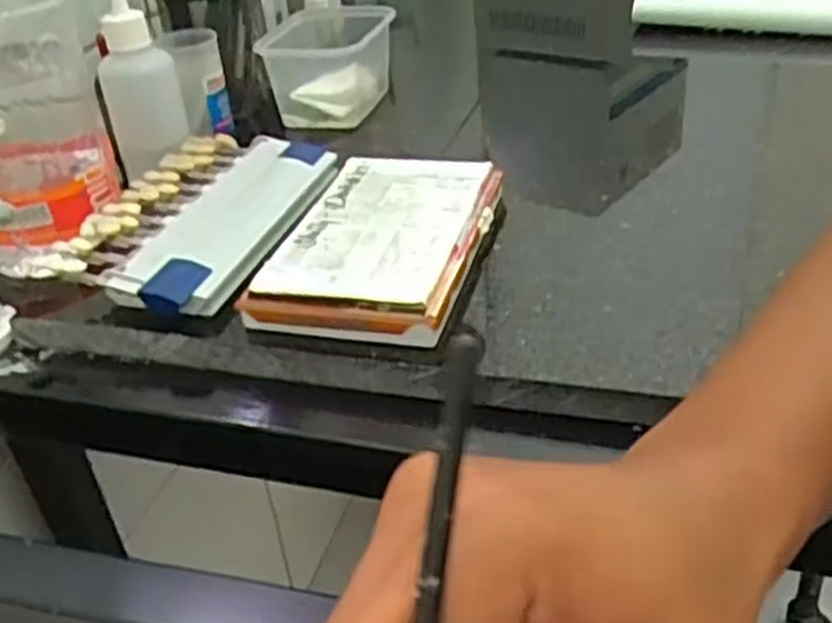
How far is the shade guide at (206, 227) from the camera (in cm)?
47.1
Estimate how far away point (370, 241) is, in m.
0.425
